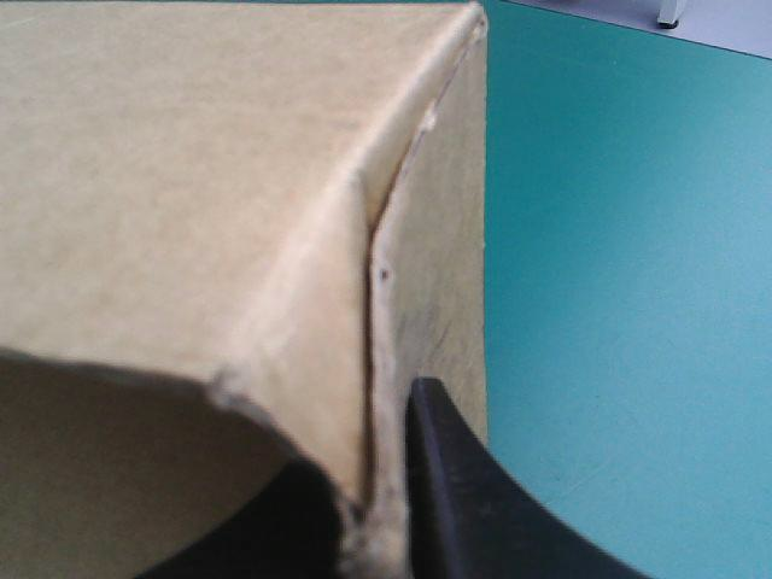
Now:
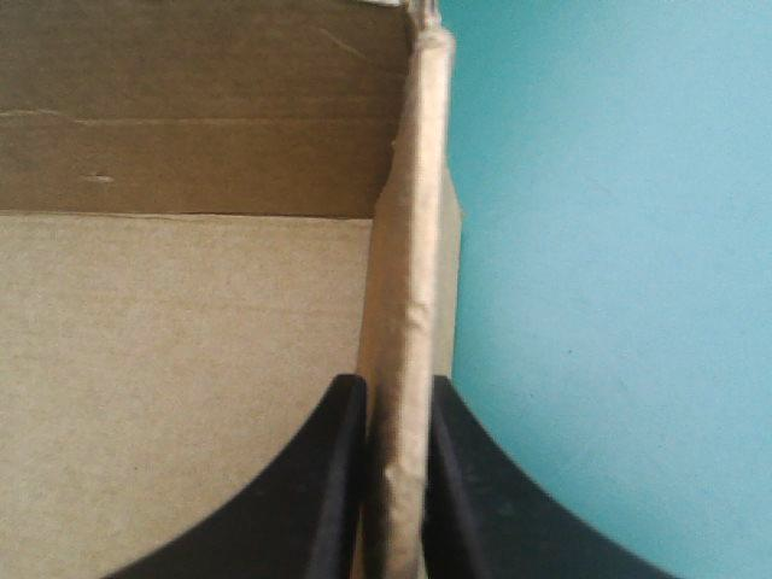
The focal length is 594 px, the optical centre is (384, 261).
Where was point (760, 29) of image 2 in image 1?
[731, 221]
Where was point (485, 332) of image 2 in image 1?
[543, 385]
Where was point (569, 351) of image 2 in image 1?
[605, 402]
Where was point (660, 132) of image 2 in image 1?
[666, 273]
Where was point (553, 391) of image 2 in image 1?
[592, 428]
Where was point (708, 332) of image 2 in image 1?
[704, 397]
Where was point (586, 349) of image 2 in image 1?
[617, 402]
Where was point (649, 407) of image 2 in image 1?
[663, 443]
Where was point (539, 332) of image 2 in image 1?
[583, 388]
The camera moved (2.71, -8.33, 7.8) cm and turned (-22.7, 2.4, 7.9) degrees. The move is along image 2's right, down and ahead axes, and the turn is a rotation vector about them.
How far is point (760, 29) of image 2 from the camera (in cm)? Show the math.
Match in image 1: (731, 221)
Lens distortion: small
Without the rotation = (731, 221) rotated by (22.7, -2.4, -7.9) degrees = (714, -85)
Shift in y = -85 − 29 = -114 px
Pixels from centre = -85 − 261 = -346 px
Depth = (focal length × move down − pixels from centre × move ahead) / shift = (594 × (-8.33) − (-346) × 7.8) / (-114) = (-4948.02 − (-2698.8)) / (-114) = -2249.22 / (-114) = 19.7 cm
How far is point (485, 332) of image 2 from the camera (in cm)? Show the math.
Match in image 1: (543, 385)
Lens distortion: small
Without the rotation = (543, 385) rotated by (22.7, -2.4, -7.9) degrees = (516, 126)
Shift in y = 126 − 332 = -206 px
Pixels from centre = 126 − 261 = -135 px
Depth = (focal length × move down − pixels from centre × move ahead) / shift = (594 × (-8.33) − (-135) × 7.8) / (-206) = (-4948.02 − (-1053)) / (-206) = -3895.02 / (-206) = 18.9 cm
